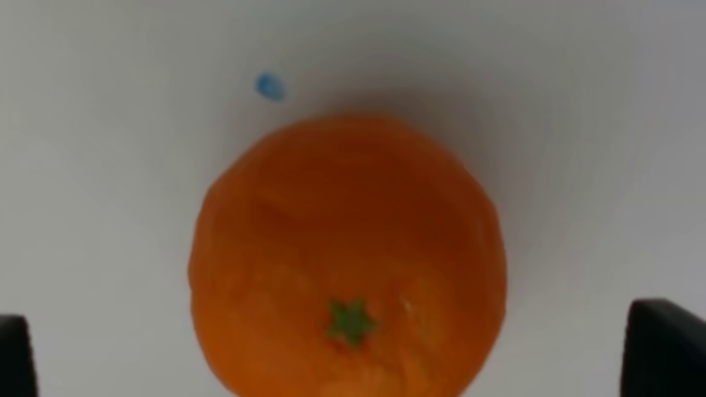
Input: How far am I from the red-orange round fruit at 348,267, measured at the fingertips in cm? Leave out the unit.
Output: 4
